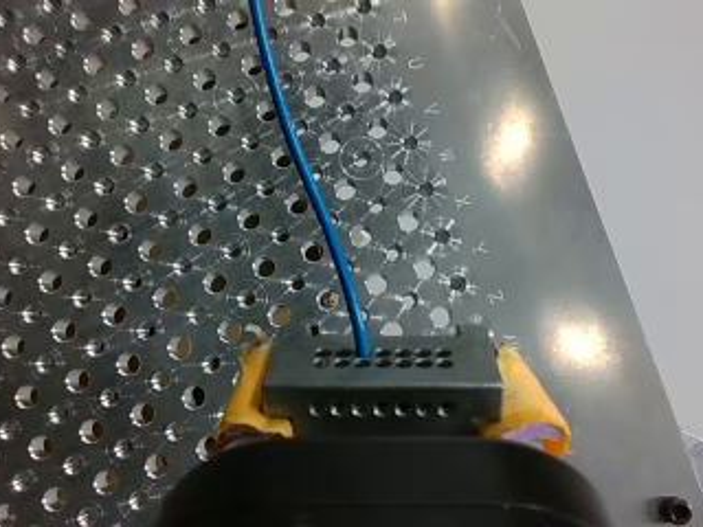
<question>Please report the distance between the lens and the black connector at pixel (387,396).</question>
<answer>11.5 centimeters</answer>
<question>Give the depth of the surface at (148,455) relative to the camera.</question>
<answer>25.1 centimeters</answer>
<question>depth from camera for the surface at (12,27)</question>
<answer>27.7 centimeters</answer>
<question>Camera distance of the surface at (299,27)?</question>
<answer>27.4 centimeters</answer>
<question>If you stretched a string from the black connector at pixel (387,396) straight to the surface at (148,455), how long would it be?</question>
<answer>16.6 centimeters</answer>
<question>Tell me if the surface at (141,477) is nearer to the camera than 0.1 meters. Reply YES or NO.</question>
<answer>NO</answer>
